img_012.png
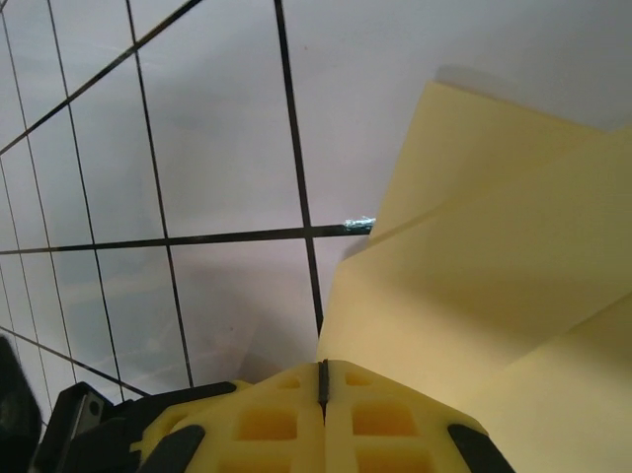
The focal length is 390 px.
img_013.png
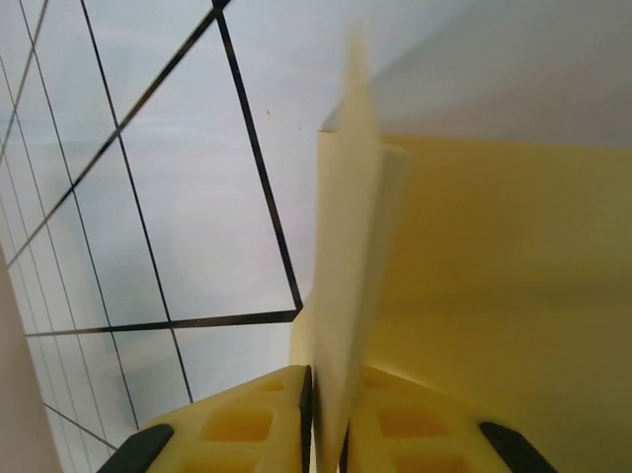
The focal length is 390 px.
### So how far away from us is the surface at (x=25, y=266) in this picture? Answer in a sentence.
The surface at (x=25, y=266) appears at a camera distance of 17.7 inches.

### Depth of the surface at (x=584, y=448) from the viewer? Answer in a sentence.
The surface at (x=584, y=448) lies at roughly 2.9 inches from the camera.

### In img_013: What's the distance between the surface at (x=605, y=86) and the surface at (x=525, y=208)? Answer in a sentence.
The surface at (x=605, y=86) and the surface at (x=525, y=208) are 0.9 inches apart.

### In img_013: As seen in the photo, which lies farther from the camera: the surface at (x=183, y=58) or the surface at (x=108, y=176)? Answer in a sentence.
Looking at the surface at (x=183, y=58) and the surface at (x=108, y=176), the one further back is the surface at (x=108, y=176).

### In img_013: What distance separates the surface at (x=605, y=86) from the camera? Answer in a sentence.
The scene depth at the surface at (x=605, y=86) is 2.4 inches.

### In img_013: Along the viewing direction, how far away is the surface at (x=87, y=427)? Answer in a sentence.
The range from the camera to the surface at (x=87, y=427) is 14.9 inches.

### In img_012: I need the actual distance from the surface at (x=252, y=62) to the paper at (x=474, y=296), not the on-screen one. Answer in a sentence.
Measured point to point, the surface at (x=252, y=62) and the paper at (x=474, y=296) are 4.4 inches apart.

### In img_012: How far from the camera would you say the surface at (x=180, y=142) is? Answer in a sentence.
The camera sees the surface at (x=180, y=142) at a depth of 7.2 inches.

